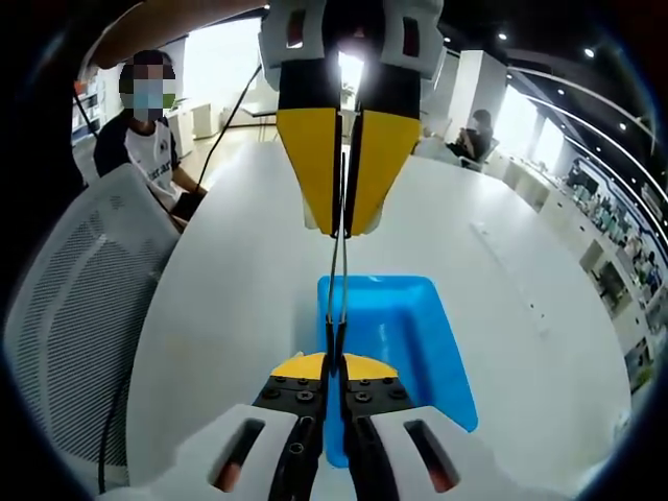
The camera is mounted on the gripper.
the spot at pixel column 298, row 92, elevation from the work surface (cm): 20.7
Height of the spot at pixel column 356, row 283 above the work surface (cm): 4.8
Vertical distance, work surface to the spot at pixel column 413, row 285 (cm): 4.4
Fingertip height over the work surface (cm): 8.0
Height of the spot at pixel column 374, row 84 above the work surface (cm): 21.4
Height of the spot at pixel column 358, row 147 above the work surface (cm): 19.0
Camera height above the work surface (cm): 21.0
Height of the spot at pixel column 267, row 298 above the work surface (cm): 0.0
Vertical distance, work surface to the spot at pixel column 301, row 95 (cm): 20.6
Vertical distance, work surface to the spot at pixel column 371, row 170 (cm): 18.3
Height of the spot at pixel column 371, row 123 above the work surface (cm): 19.9
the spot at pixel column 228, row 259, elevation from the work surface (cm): 0.0
